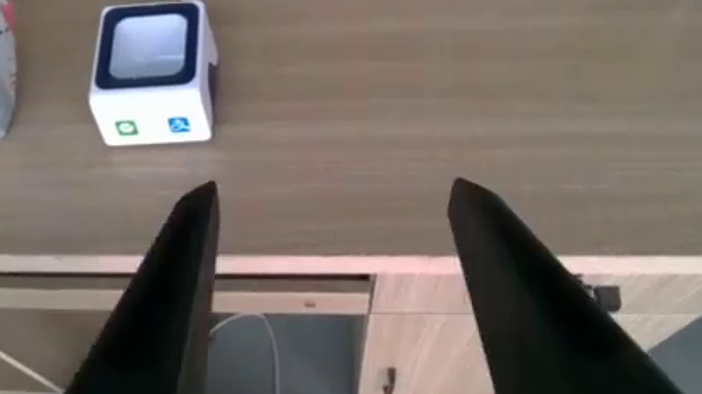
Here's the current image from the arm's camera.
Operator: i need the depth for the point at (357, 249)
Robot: Roughly 42.4 centimeters.
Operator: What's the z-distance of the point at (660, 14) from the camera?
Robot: Roughly 59.0 centimeters.
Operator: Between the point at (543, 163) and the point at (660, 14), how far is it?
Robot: Roughly 23.9 centimeters.
